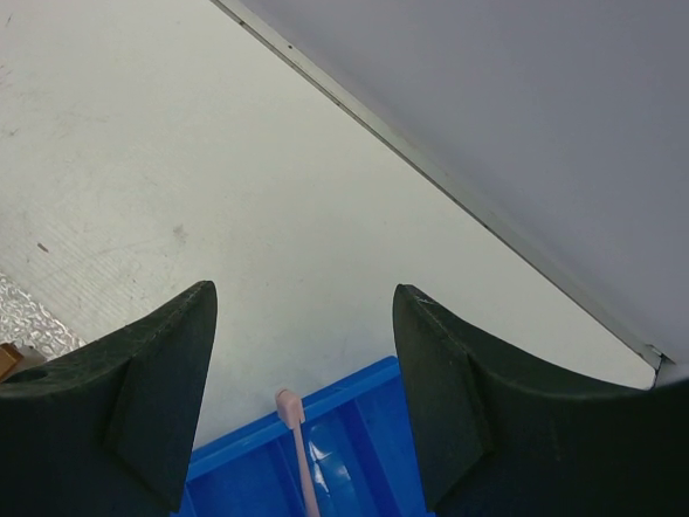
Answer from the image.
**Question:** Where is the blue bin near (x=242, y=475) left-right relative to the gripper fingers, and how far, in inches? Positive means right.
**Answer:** -2.5

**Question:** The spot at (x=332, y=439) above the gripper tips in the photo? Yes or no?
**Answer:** no

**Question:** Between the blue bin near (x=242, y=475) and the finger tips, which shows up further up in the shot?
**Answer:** the finger tips

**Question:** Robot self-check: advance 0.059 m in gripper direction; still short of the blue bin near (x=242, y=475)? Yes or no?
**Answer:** no

